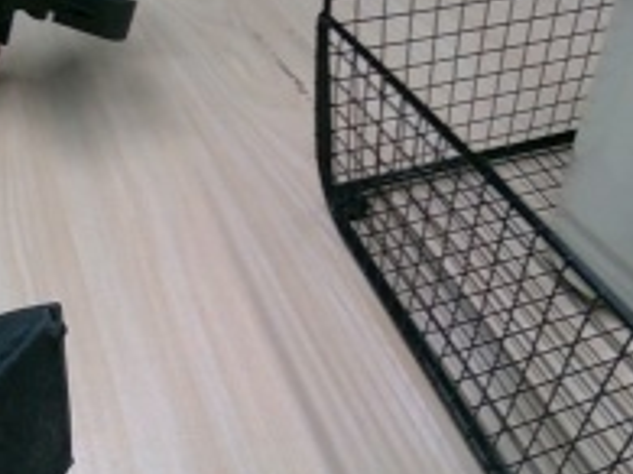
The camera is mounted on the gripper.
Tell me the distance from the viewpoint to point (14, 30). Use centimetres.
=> Around 51.2 cm.
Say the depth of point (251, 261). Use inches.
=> Around 12.9 in.
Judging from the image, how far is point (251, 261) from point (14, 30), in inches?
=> Around 12.1 in.
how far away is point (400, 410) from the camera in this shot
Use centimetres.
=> Around 26.7 cm.
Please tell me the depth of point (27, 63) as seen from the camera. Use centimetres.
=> Around 47.5 cm.
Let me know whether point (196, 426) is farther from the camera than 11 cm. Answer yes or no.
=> Yes.
